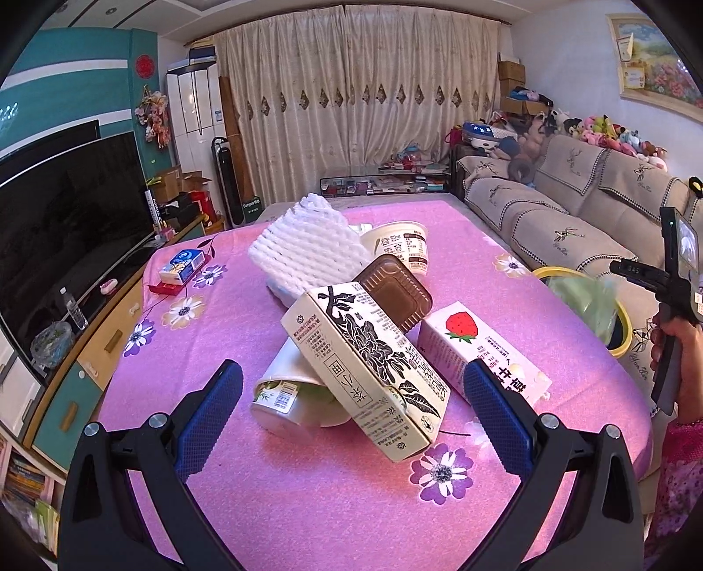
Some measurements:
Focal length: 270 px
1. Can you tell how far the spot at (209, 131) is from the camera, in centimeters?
~198.8 cm
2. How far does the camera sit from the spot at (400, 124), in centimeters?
~242.0 cm
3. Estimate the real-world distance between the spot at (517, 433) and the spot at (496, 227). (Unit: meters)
~1.801 m
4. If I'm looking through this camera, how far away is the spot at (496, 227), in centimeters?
~154.8 cm
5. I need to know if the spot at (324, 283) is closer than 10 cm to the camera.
no
